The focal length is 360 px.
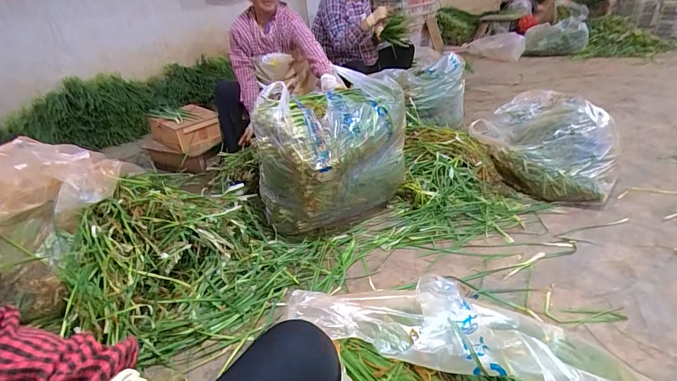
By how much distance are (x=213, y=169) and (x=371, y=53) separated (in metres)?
1.320

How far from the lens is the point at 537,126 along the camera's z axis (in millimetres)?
1554

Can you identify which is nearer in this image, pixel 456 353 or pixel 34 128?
pixel 456 353

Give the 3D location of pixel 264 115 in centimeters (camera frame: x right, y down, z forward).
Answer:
(-24.0, -24.2, 116.6)

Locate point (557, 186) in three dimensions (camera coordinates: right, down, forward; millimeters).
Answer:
(852, -15, 1406)

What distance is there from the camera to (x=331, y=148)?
3.757 ft

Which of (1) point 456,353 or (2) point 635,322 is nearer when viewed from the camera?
(1) point 456,353

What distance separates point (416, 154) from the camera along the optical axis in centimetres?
168.4

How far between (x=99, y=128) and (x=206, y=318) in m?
1.823

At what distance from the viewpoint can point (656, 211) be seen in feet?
4.458

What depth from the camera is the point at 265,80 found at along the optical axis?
177.1cm

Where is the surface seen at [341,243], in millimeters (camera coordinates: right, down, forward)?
(12, 191, 1305)

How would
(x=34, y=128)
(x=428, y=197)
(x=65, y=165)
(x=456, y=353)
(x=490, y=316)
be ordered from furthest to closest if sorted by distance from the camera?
1. (x=34, y=128)
2. (x=428, y=197)
3. (x=65, y=165)
4. (x=490, y=316)
5. (x=456, y=353)

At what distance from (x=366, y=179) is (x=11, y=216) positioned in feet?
3.604

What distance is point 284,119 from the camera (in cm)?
111.5

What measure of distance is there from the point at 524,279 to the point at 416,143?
0.856 m

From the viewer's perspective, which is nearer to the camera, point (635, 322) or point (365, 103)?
point (635, 322)

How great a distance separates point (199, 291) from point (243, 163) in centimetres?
72.7

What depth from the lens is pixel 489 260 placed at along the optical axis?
118.9 centimetres

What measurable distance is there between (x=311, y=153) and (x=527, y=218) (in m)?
0.856

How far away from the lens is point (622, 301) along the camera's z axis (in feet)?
3.310

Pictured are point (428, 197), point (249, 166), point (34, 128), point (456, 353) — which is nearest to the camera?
point (456, 353)

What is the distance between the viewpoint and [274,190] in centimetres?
127.9
